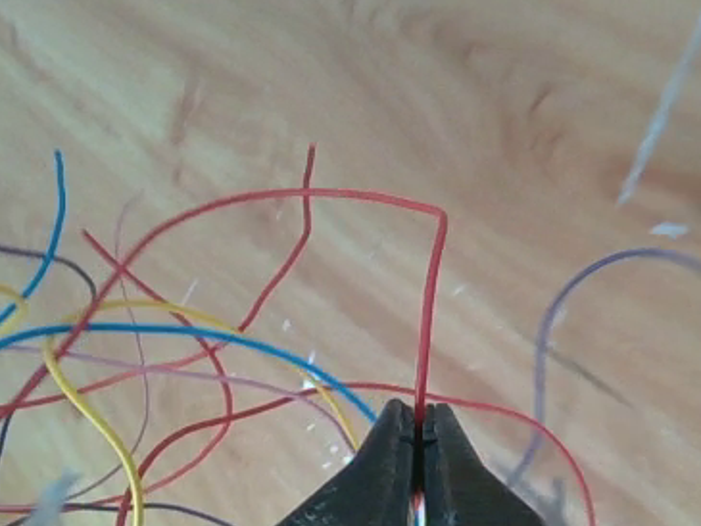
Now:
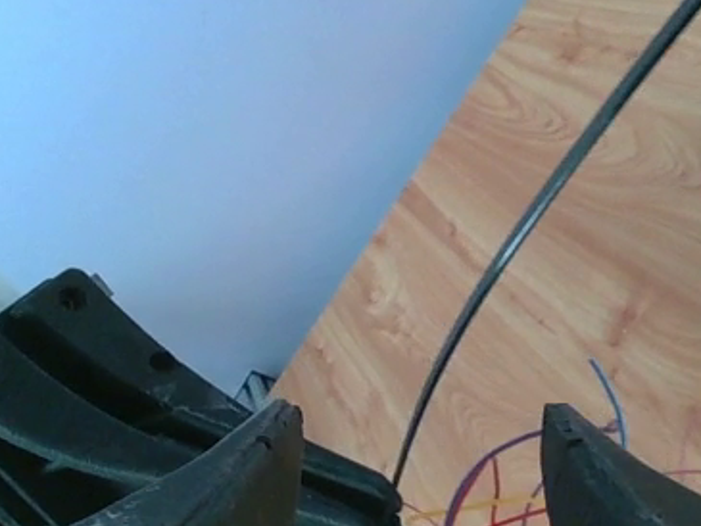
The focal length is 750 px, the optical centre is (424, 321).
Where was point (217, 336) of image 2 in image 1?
out of view
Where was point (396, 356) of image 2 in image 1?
out of view
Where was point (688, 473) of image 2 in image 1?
[248, 269]
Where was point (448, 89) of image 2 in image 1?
out of view
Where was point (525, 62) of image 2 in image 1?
out of view
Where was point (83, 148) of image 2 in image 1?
out of view
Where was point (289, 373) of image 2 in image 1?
out of view
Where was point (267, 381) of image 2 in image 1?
out of view
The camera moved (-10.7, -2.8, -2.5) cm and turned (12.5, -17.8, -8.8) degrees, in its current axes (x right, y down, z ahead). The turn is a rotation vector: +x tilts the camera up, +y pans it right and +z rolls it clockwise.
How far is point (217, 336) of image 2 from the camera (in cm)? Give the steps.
In image 1: out of view, so can't triangulate
Depth by eye: about 75.3 cm
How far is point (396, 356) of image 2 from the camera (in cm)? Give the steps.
In image 1: out of view, so can't triangulate
Depth by eye: about 61.3 cm
